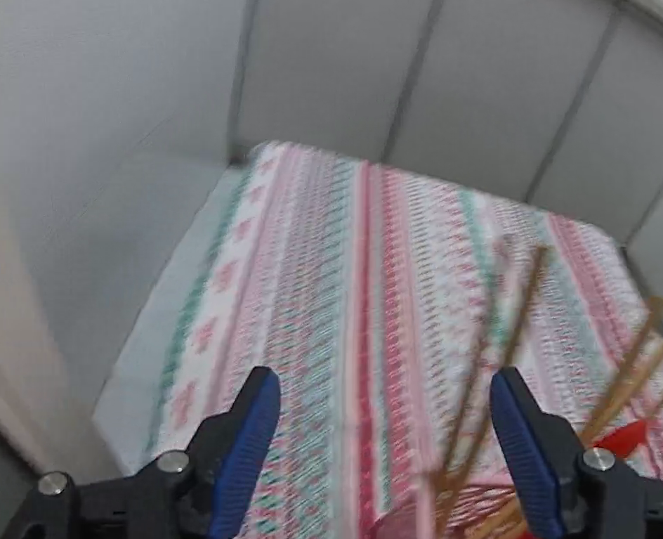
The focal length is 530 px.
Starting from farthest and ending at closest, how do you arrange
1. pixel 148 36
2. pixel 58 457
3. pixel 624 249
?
pixel 624 249 > pixel 148 36 > pixel 58 457

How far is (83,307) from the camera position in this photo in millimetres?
511

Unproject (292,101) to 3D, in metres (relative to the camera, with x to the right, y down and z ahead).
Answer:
(-0.098, -0.392, 0.970)

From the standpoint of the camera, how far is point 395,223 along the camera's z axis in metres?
0.528

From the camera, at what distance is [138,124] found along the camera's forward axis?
21.19 inches

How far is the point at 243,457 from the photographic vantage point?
0.078m

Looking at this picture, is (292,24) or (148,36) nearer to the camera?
(148,36)

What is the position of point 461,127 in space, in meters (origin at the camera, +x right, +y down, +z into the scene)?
(0.299, -0.335, 0.954)

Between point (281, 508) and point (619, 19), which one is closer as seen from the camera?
point (281, 508)

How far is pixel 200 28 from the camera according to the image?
62.3cm

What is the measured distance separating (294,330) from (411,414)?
0.123 meters

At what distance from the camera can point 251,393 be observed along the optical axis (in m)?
0.092

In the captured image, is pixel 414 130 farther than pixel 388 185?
Yes

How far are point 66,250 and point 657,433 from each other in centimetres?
69.5

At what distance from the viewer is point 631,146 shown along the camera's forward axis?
89.4 centimetres

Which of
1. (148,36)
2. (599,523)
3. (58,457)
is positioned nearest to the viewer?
(599,523)

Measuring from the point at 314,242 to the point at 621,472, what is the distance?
16.74 inches

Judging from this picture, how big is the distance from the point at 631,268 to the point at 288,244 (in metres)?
1.107

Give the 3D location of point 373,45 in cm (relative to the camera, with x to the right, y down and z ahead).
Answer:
(8.1, -48.7, 85.7)

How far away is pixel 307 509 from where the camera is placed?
0.866 ft

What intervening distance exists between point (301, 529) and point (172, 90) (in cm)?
61.8

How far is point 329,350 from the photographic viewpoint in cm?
37.3

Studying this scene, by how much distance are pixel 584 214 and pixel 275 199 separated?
0.939 metres
